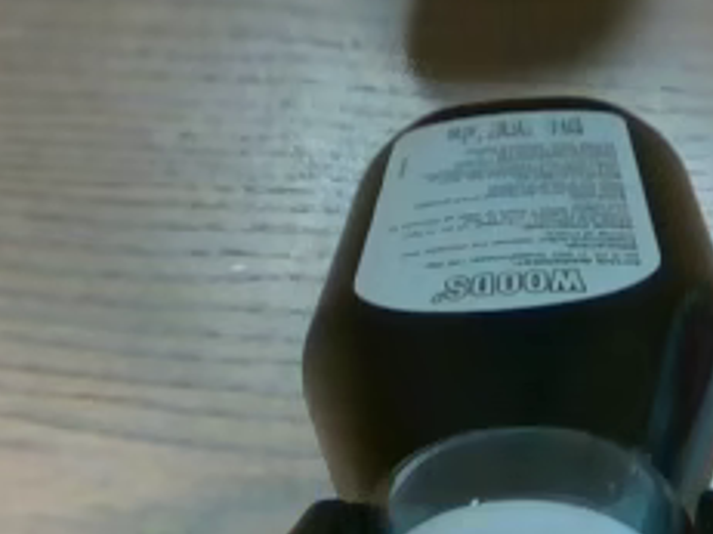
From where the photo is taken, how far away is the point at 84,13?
0.19 metres

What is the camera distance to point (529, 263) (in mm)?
105

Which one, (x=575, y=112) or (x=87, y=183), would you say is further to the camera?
(x=87, y=183)

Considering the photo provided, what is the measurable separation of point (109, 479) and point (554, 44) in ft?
0.48

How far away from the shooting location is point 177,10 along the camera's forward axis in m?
0.19

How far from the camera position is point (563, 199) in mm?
116

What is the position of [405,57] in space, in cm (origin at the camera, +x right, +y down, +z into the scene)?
(1.0, -4.0, 18.7)

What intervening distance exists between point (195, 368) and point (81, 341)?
0.03 m

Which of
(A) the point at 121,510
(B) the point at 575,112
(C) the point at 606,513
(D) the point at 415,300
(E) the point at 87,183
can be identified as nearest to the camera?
(C) the point at 606,513

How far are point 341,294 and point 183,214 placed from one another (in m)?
0.10

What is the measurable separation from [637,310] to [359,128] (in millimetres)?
106

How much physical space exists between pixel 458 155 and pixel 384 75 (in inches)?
2.51

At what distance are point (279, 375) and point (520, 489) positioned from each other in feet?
0.48

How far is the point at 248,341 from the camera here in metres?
0.23

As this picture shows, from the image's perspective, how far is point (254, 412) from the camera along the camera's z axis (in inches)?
9.23

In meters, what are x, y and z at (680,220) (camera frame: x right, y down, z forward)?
(0.038, -0.005, 0.114)

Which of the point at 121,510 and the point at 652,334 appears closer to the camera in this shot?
the point at 652,334

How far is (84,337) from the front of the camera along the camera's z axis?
229mm

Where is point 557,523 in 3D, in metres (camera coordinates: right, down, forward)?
(0.016, 0.020, 0.078)

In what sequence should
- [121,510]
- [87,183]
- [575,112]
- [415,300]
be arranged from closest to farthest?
[415,300] < [575,112] < [87,183] < [121,510]

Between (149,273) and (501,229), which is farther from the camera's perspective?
(149,273)

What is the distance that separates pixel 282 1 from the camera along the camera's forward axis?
18.5 cm

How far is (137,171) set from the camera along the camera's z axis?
0.21 metres
